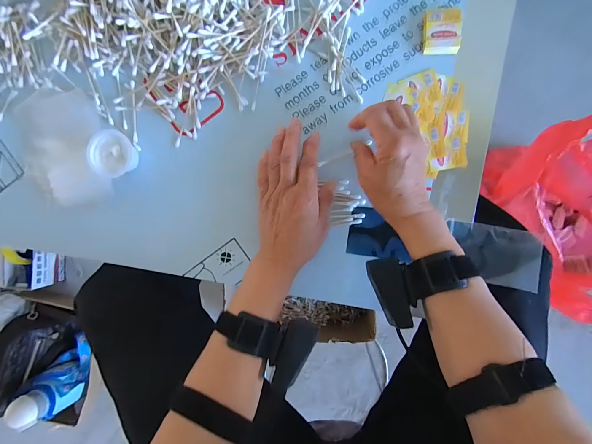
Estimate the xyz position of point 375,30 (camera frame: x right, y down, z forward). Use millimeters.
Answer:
(97, -230, 356)

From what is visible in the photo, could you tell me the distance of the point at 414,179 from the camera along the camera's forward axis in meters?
0.289

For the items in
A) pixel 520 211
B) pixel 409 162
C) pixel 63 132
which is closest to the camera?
pixel 409 162

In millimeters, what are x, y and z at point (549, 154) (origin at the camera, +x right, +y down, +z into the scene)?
(444, -118, 503)

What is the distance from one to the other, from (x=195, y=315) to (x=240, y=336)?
0.218m

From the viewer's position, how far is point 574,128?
0.486 m

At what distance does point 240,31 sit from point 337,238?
0.892ft

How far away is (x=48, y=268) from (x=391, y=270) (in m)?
0.941

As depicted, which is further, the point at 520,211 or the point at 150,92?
the point at 520,211

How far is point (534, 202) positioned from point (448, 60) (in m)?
0.364

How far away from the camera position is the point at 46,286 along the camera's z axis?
828 mm

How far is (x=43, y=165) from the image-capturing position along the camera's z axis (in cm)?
38.3

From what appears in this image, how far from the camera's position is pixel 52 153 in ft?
1.246

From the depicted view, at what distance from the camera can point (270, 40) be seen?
357 millimetres

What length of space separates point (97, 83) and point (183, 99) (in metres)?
0.109

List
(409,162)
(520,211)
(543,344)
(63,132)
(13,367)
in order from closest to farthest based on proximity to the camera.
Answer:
1. (409,162)
2. (543,344)
3. (63,132)
4. (520,211)
5. (13,367)

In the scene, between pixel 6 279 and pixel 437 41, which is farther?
pixel 6 279

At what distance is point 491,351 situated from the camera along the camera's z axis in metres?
0.233

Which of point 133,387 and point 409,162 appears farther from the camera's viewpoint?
point 133,387

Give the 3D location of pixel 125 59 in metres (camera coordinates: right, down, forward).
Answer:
(-0.204, -0.195, 0.368)

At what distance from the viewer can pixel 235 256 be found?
1.241 feet

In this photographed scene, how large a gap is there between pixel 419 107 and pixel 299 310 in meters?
0.554

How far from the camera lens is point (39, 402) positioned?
719 millimetres
